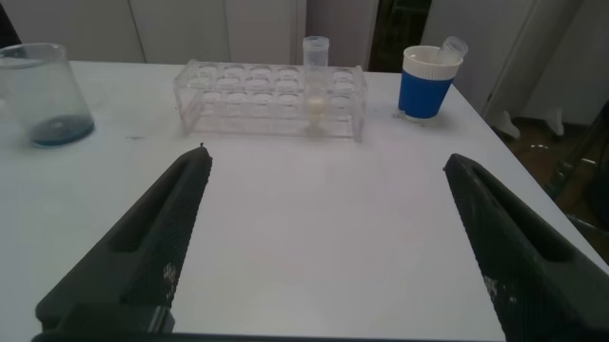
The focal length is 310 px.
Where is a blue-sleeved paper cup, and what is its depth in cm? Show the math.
Position in the image: (428, 77)
Edge pixels: (405, 116), (437, 48)
Apparent span = sqrt((437 - 405)**2 + (116 - 48)**2) = 75 px
True span ~ 10.5 cm
Distance = focal length * true span / apparent span = 310 * 10.5 / 75 = 43.4 cm
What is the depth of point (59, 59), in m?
0.35
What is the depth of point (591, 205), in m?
1.29
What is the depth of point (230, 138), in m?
0.41
